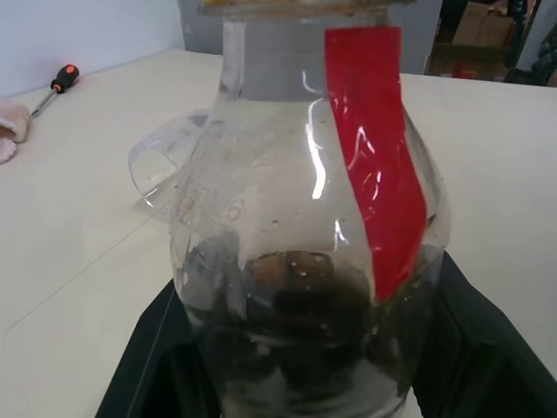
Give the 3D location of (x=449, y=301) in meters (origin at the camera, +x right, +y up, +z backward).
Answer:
(0.035, -0.018, -0.069)

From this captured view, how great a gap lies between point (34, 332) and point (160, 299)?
154mm

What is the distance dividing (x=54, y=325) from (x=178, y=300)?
153 millimetres

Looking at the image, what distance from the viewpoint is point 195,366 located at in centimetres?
6.4

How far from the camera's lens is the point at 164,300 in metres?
0.075

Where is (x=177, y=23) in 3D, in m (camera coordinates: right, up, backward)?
(-0.221, 0.417, -0.746)

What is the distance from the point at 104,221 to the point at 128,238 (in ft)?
0.101

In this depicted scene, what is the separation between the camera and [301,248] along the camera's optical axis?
0.077m

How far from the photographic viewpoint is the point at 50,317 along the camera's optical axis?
0.188 meters

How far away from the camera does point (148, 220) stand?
25.6cm

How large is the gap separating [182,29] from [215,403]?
0.848m

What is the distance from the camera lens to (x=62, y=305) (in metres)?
0.195

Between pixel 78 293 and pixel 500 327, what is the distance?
0.212 m

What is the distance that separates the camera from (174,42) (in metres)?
0.753

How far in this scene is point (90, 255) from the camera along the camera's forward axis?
0.228m

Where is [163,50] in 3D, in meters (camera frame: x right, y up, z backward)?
(-0.248, 0.351, -0.738)

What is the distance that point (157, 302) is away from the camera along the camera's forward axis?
7.4 cm
